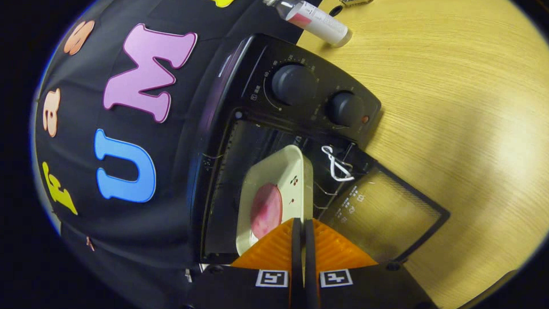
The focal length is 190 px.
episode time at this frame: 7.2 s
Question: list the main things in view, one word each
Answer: oven, tray, gripper, letters, bottle, table, cloth

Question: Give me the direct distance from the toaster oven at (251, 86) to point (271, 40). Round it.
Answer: Roughly 4 cm.

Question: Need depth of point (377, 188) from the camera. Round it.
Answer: Roughly 20 cm.

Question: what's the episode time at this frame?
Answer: 7.2 s

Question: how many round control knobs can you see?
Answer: two

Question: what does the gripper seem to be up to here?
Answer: moving a tray in or out of the oven

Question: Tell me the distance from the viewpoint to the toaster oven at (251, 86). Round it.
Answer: Roughly 13 cm.

